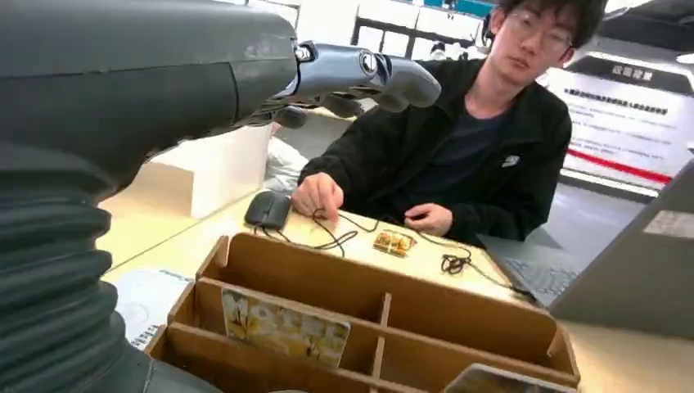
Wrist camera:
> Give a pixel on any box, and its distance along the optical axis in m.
[409, 308], 0.198 m
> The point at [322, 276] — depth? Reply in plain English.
Depth: 0.201 m.
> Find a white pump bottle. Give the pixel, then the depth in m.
I don't see a white pump bottle.
